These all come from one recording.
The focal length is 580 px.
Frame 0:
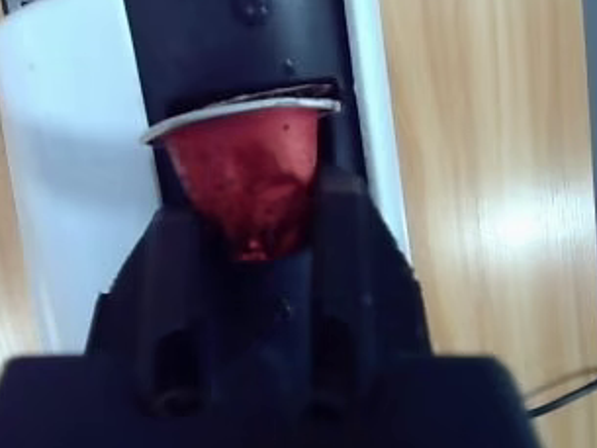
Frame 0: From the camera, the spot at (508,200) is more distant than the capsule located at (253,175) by 34.0cm.
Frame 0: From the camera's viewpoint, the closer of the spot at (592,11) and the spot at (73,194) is the spot at (73,194).
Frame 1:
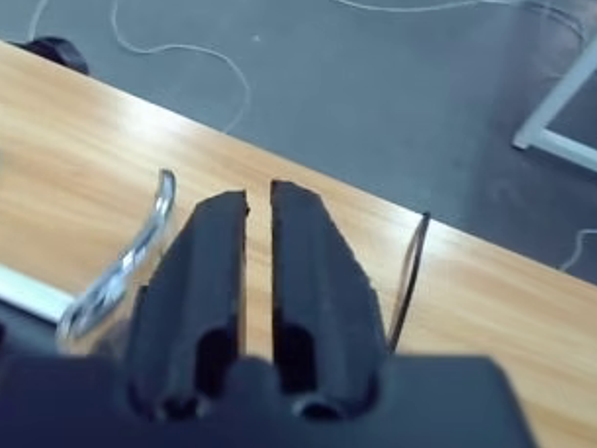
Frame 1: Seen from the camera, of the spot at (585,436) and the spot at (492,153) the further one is the spot at (492,153).
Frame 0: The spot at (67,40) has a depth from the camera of 11.3cm.
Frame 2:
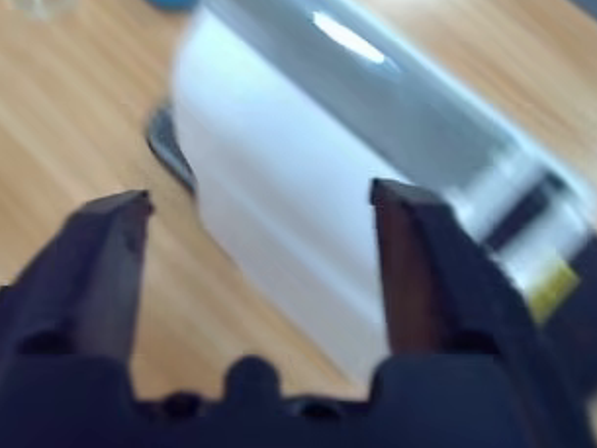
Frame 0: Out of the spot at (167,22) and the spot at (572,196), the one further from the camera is the spot at (572,196).
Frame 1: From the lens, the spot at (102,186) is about 55.5cm away.
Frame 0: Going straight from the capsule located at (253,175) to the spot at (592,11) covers 164.9cm.
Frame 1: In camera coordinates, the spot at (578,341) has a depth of 57.9cm.
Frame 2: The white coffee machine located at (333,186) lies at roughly 26.1cm from the camera.
